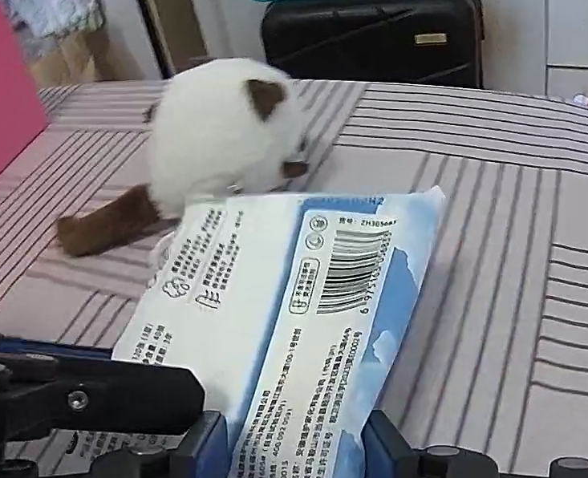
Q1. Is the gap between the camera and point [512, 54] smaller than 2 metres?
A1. yes

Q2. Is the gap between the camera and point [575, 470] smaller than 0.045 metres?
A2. no

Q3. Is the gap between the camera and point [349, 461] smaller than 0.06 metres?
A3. no

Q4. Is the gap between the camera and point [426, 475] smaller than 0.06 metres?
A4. no

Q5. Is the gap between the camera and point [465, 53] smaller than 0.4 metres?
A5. no

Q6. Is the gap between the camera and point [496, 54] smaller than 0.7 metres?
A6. no

